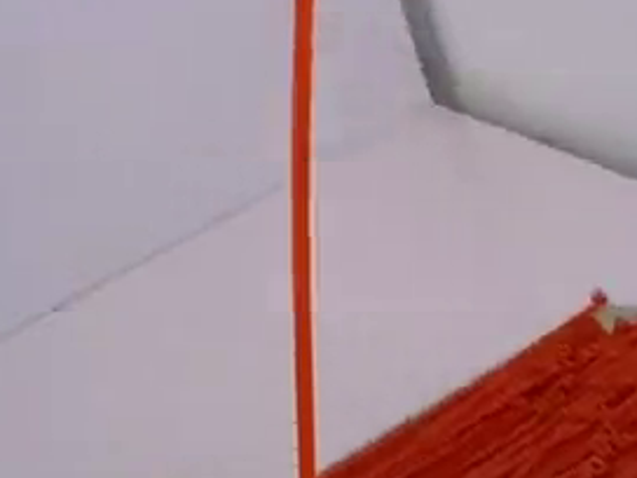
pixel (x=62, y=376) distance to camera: 746 mm
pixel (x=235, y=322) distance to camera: 727 mm
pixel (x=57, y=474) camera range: 636 mm
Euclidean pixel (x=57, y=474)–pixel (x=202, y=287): 216 mm
